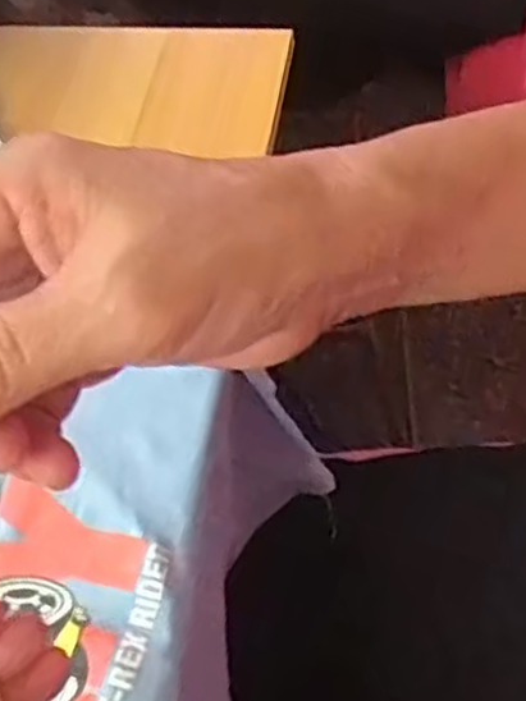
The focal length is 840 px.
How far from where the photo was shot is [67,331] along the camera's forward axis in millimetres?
189

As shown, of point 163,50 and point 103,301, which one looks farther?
point 163,50

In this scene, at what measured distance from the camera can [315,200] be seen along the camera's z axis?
0.693ft

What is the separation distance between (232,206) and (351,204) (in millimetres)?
34

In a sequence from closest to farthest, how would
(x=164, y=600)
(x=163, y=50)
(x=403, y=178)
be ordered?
1. (x=403, y=178)
2. (x=164, y=600)
3. (x=163, y=50)

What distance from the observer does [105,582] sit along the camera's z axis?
12.64 inches

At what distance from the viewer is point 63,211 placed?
0.655ft

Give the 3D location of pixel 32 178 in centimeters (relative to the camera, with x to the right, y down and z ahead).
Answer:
(-5.4, -4.1, 20.0)

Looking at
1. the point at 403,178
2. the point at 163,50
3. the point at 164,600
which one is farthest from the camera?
the point at 163,50

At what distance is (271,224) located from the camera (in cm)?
20.3

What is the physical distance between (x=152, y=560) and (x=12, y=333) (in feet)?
0.51

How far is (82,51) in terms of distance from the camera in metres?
0.50

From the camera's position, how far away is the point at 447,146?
236mm

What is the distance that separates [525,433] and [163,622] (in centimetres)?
32.9

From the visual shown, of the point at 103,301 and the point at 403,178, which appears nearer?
the point at 103,301

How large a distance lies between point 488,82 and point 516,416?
41.3cm

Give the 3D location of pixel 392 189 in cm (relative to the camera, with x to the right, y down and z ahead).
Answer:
(3.5, -4.3, 22.1)

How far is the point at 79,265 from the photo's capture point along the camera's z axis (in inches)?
7.69

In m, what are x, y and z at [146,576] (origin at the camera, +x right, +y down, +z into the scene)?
(-0.040, 0.079, 0.319)

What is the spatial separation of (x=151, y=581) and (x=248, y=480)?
0.10 metres

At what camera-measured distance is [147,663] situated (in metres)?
0.31
